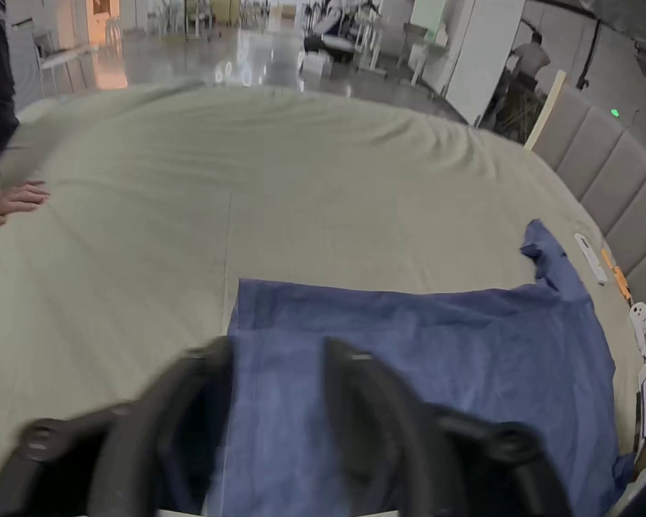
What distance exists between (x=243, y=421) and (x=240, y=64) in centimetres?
331.6

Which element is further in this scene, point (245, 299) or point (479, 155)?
point (479, 155)

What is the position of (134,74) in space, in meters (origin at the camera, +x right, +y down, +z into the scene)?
(-2.070, -2.052, 1.927)

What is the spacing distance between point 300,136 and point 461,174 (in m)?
0.34

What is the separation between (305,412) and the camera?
153mm

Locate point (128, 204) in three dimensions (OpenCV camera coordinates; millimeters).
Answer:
(-239, -62, 259)

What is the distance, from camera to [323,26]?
2574 millimetres

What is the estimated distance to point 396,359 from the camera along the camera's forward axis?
0.628ft

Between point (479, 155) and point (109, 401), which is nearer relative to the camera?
point (109, 401)

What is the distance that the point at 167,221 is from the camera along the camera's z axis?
260mm

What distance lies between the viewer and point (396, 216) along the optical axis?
0.35 metres

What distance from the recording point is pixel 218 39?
3.29 metres

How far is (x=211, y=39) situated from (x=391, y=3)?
3432 mm

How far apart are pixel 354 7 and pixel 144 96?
3.54 meters

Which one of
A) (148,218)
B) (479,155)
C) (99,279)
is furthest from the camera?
(479,155)

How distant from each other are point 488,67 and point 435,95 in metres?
1.04

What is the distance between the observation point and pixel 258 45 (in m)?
3.16

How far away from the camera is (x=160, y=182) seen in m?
0.29

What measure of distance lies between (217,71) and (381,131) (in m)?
2.62

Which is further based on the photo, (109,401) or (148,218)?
(148,218)

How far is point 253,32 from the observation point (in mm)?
3948

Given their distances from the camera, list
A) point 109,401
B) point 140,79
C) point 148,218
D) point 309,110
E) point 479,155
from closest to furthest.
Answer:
point 109,401
point 148,218
point 309,110
point 479,155
point 140,79

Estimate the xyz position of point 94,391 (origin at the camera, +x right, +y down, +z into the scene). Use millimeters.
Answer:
(-175, 117, 140)
